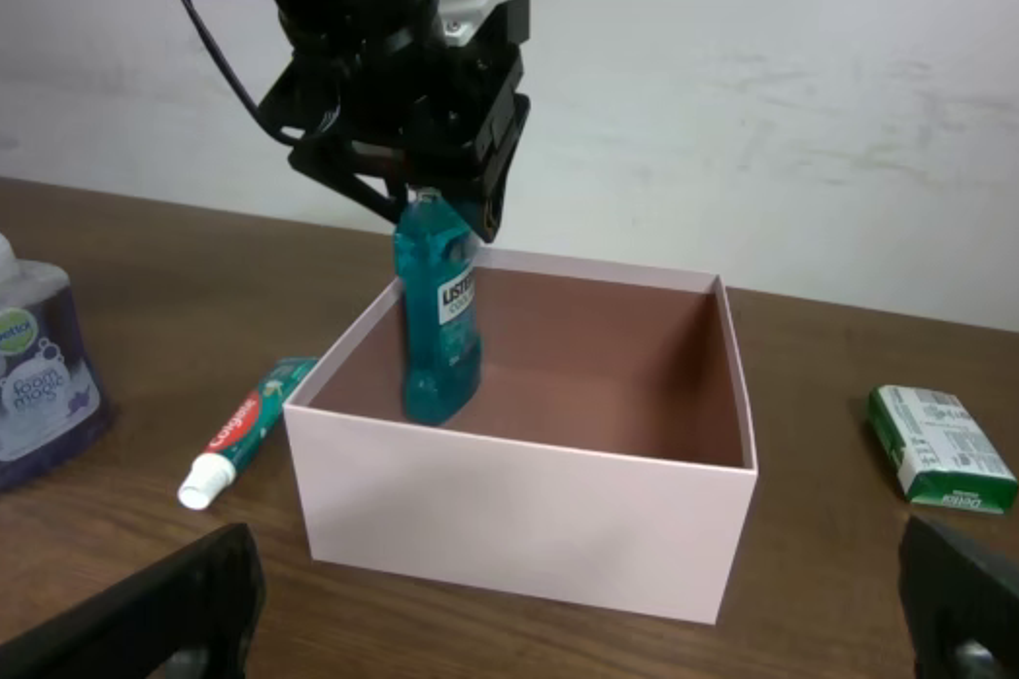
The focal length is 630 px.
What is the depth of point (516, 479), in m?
0.252
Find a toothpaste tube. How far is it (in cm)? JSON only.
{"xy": [249, 430], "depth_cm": 35.7}
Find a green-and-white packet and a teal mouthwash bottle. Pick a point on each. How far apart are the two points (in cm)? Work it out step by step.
Green-and-white packet: pixel (944, 446), depth ≈ 36.6 cm
Teal mouthwash bottle: pixel (438, 329), depth ≈ 35.7 cm
Difference across the image ≈ 30.1 cm
Depth difference = 36.6 - 35.7 = 0.9 cm
Distance = sqrt(difference across the image^2 + depth difference^2) = sqrt(30.1^2 + 0.9^2) = 30.1 cm
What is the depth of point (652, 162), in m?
0.582
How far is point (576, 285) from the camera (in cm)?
40.7
